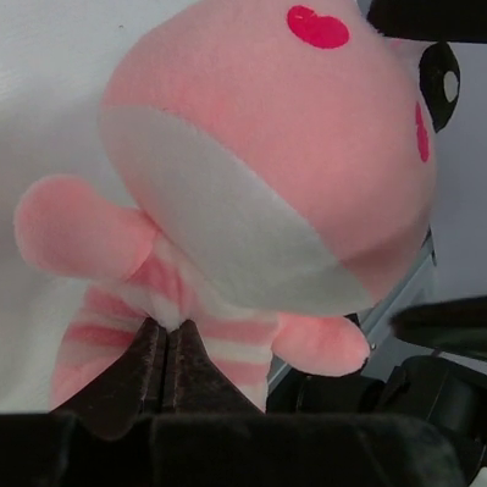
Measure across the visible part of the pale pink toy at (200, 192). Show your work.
Real span ~ 11.0 cm
Endpoints: (28, 192), (431, 192)
Span in pixels = 431 - 28 = 403 px
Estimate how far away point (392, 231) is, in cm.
13.1
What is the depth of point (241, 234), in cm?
12.8
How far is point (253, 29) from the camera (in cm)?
12.1
